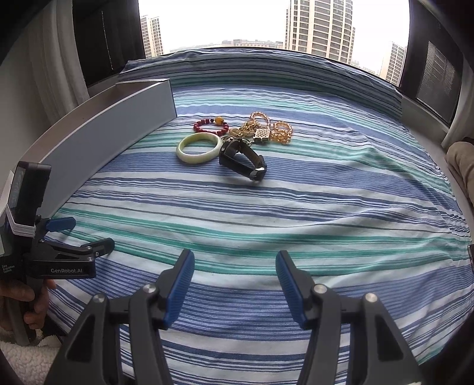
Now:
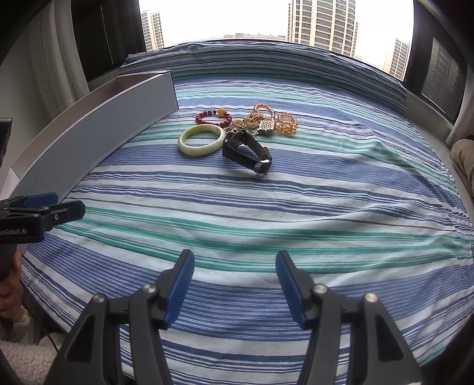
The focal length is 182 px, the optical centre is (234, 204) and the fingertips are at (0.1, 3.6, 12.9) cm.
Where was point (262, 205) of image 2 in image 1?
[257, 211]
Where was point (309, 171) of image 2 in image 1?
[303, 178]
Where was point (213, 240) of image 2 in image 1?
[210, 245]
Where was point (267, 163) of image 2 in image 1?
[262, 171]
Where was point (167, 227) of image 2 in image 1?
[166, 232]
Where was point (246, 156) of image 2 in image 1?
[242, 164]
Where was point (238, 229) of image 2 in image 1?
[234, 233]
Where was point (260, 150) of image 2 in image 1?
[256, 158]
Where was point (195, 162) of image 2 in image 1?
[193, 170]
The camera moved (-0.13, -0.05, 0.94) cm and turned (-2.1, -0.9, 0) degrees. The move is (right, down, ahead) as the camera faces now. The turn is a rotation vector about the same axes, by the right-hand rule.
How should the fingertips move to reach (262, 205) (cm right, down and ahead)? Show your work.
In image 1: (257, 211)
Lens distortion: small
With the camera's turn undone = (257, 211) rotated by (2.1, 0.9, 0) degrees = (260, 204)
Disparity in x = 260 - 262 = -2 px, too small to triangulate
Estimated depth ≈ 20.8 cm
Right of the camera = (x - centre x) · depth / focal length = (262 - 234) · 20.8 / 182 = 3.2 cm
Down from the camera = (y - centre y) · depth / focal length = (205 - 204) · 20.8 / 182 = 0.1 cm
From the fingertips = (right, down, depth) - fingertips = (3.2, 0.1, 20.8) - (0.1, 3.6, 12.9) = (3.1, -3.5, 7.9) cm
If I closed now, would that point be between the fingertips? no
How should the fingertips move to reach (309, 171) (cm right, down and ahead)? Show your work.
In image 1: (303, 178)
Lens distortion: small
With the camera's turn undone = (303, 178) rotated by (2.1, 0.9, 0) degrees = (307, 171)
Disparity in x = 307 - 309 = -2 px, too small to triangulate
Estimated depth ≈ 23.9 cm
Right of the camera ≈ 10.4 cm
Down from the camera ≈ -4.6 cm
From the fingertips = (right, down, depth) - fingertips = (10.4, -4.6, 23.9) - (0.1, 3.6, 12.9) = (10.3, -8.2, 11.0) cm
If I closed now, would that point be between the fingertips? no
